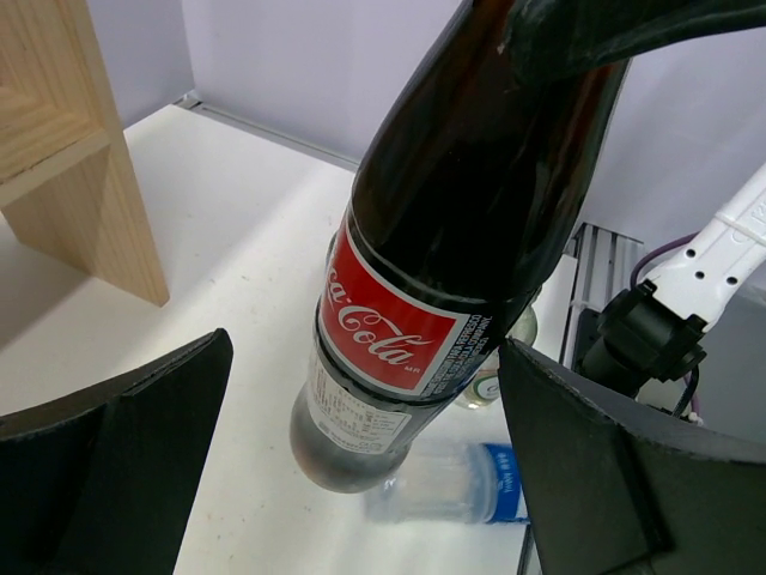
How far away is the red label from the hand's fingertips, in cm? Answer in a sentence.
The distance separating the red label from the fingertips is 2.0 cm.
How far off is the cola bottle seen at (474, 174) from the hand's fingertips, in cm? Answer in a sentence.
The Euclidean distance from the gripper fingertips to the cola bottle is 7.2 cm.
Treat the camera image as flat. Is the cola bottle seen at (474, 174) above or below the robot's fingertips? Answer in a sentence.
The cola bottle seen at (474, 174) appears above the robot's fingertips in the camera image.
